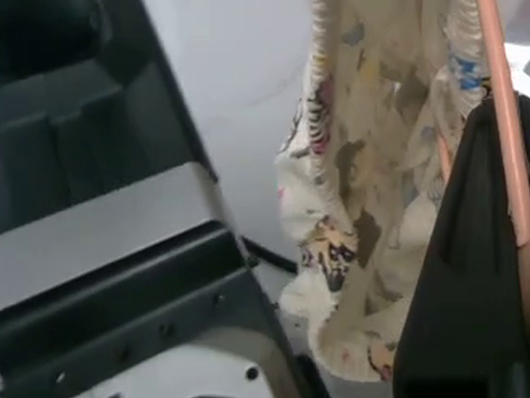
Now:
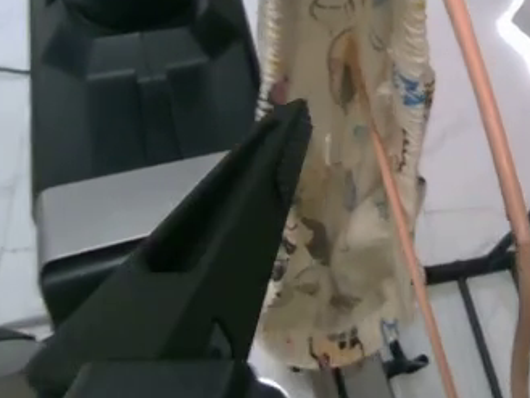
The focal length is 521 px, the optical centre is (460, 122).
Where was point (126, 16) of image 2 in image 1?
[24, 60]
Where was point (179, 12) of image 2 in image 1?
[83, 45]
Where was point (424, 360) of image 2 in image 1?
hidden
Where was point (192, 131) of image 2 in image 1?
[115, 162]
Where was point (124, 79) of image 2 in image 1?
[36, 123]
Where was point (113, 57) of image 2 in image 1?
[20, 103]
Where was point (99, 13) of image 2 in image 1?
out of view
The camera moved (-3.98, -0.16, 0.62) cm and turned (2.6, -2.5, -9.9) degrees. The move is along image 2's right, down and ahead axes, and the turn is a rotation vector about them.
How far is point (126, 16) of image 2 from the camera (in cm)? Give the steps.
Same point in image 1: (24, 60)
Lens distortion: too large to triangulate
Depth ≈ 36.6 cm
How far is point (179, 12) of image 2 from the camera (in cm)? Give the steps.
Same point in image 1: (83, 45)
Lens distortion: too large to triangulate
Depth ≈ 39.0 cm
